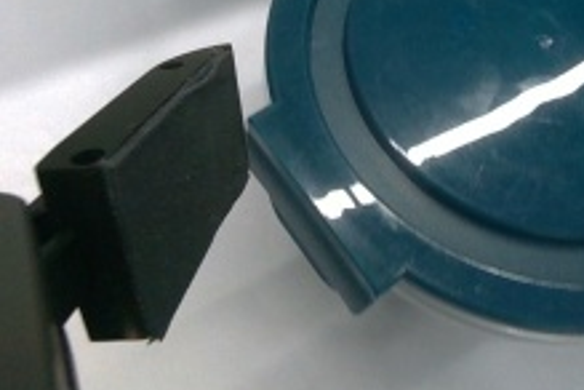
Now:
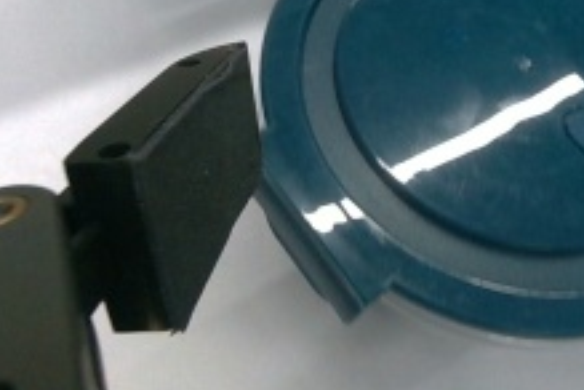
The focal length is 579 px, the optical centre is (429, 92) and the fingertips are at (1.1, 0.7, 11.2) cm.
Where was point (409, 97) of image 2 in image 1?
[424, 76]
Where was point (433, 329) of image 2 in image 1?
[447, 322]
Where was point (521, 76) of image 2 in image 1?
[542, 55]
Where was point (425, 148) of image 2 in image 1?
[441, 130]
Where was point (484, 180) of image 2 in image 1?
[503, 164]
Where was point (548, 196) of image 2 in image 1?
[571, 182]
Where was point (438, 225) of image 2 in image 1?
[455, 211]
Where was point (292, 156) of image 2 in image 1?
[298, 136]
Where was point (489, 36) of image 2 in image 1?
[508, 13]
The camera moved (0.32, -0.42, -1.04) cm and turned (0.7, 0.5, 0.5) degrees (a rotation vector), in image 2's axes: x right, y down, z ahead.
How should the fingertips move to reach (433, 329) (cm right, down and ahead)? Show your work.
In image 1: (447, 322)
Lens distortion: small
Without the rotation = (447, 322) rotated by (-0.7, -0.5, -0.5) degrees = (444, 330)
Parallax in x = 444 - 433 = 11 px
Pixels from centre = 444 - 429 = 15 px
Depth = (focal length * move right - pixels from centre * move ahead) / parallax = (579 * 0.32 - 15 * (-1.04)) / 11 = (185.28 - (-15.6)) / 11 = 200.88 / 11 = 18.3 cm
Right of the camera = (x - centre x) * depth / focal length = (433 - 429) * 18.3 / 579 = 0.1 cm
Down from the camera = (y - centre y) * depth / focal length = (329 - 92) * 18.3 / 579 = 7.5 cm
Offset = (right, down, depth) - fingertips = (0.1, 7.5, 18.3) - (1.1, 0.7, 11.2) = (-1.0, 6.8, 7.1) cm
Is that point where the fingertips would close? no
